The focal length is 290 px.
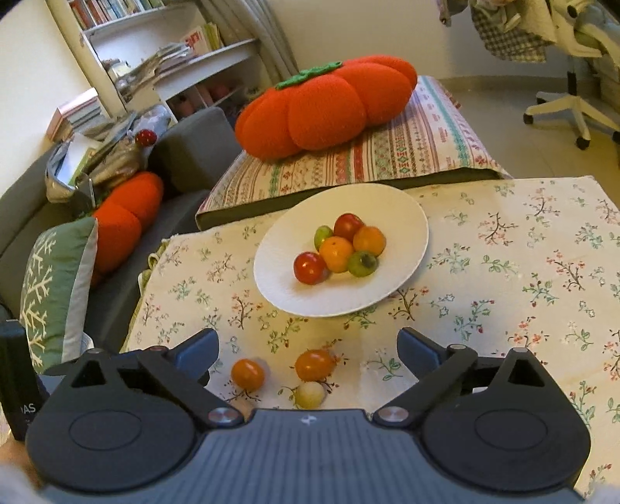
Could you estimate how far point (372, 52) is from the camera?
145.2 centimetres

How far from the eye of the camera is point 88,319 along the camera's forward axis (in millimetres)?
445

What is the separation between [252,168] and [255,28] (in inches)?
60.64

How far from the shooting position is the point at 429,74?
1.438m

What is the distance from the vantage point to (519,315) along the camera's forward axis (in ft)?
0.726

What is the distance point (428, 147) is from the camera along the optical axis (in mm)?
374

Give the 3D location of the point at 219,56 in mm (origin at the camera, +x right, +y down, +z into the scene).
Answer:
(-471, -1103, 1201)

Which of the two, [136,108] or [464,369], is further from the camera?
[136,108]

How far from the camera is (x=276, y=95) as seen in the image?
17.15 inches

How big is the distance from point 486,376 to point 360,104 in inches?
15.68

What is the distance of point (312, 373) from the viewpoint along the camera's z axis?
0.252 metres

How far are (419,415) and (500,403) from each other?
0.070ft

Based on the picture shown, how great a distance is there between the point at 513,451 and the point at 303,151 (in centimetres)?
51.4

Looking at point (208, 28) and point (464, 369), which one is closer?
point (464, 369)

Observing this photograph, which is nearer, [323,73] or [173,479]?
[173,479]

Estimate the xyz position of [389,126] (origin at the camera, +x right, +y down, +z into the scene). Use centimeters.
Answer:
(13.8, -23.1, 43.6)

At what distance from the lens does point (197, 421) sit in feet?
0.179

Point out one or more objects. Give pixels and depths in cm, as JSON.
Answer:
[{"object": "pale fruit", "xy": [310, 394], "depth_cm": 23.6}, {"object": "white plate", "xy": [402, 217], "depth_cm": 32.5}]
